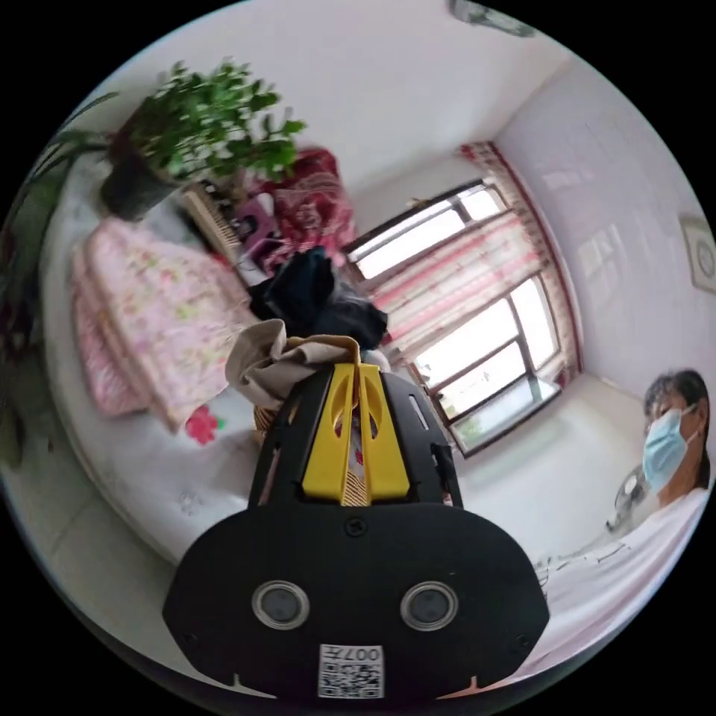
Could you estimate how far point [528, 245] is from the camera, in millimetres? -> Estimated at 1509 mm.
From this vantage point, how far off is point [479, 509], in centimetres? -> Depth: 194.9 cm.
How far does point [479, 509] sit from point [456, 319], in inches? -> 89.3 in or so.
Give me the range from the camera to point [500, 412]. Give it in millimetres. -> Roughly 2352 mm.
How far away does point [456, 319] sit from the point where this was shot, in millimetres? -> Maybe 1839 mm.
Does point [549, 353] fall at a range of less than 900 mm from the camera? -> no
